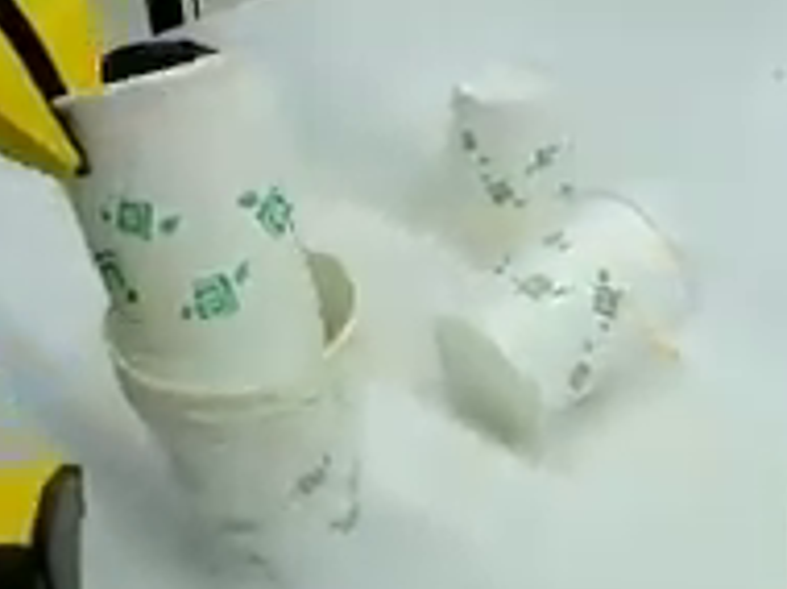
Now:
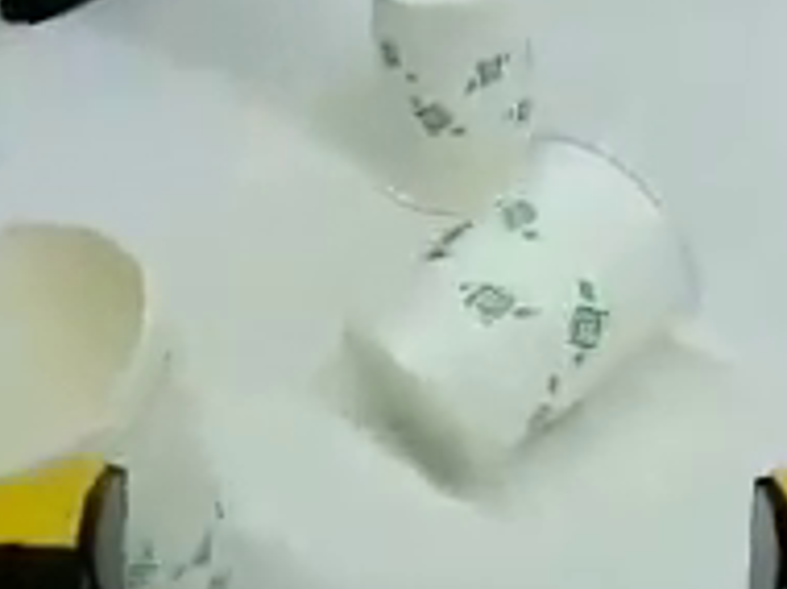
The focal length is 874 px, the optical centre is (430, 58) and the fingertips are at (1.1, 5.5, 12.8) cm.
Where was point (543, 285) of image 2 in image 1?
[573, 274]
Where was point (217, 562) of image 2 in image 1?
[333, 495]
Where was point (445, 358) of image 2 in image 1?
[517, 330]
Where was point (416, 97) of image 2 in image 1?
[486, 175]
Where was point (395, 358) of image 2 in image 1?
[480, 331]
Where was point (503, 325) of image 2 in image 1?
[546, 301]
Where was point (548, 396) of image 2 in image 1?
[585, 356]
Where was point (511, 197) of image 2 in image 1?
[552, 231]
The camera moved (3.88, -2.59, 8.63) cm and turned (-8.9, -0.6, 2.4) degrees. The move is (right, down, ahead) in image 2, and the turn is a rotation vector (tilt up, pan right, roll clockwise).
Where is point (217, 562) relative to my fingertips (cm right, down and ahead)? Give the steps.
In image 1: (333, 495)
Lens distortion: too large to triangulate
Estimated depth ≈ 18.9 cm
Right of the camera ≈ -5.4 cm
Down from the camera ≈ 12.7 cm
Offset = (right, down, depth) − fingertips = (-5.4, 12.7, 18.9) − (1.1, 5.5, 12.8) = (-6.5, 7.2, 6.1) cm
Between the fingers? no
